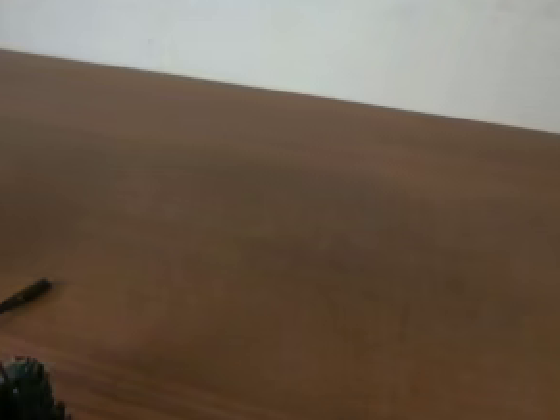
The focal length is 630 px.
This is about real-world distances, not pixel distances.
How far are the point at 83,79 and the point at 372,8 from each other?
1.013 feet

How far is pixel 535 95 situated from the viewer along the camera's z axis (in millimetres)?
577

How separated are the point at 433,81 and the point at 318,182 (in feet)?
0.625

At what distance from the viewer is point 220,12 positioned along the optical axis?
63.6 centimetres

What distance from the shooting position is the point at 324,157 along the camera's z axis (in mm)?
536

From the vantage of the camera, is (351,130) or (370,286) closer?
(370,286)

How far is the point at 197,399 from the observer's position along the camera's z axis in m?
0.317

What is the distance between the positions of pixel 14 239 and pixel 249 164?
0.182m

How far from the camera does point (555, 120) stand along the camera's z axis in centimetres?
58.4

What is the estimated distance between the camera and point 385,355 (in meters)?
0.339

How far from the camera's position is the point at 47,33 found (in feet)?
2.335

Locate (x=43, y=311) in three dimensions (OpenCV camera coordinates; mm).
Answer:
(-130, 56, 372)

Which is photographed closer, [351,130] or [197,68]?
[351,130]

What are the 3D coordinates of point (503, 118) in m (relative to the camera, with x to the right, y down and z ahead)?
(0.224, -0.091, 0.600)

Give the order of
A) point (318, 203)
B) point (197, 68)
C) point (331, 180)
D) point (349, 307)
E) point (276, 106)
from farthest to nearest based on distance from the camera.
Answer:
1. point (197, 68)
2. point (276, 106)
3. point (331, 180)
4. point (318, 203)
5. point (349, 307)

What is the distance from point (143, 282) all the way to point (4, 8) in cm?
46.9

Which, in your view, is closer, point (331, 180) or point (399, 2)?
point (331, 180)

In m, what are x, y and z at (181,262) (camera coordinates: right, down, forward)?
(-0.060, 0.033, 0.410)

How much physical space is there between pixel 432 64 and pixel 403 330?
0.328 meters

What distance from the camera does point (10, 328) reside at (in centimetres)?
36.0

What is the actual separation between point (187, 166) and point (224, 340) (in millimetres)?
203

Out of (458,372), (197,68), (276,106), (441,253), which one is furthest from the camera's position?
(197,68)

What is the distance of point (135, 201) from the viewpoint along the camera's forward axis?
471 mm
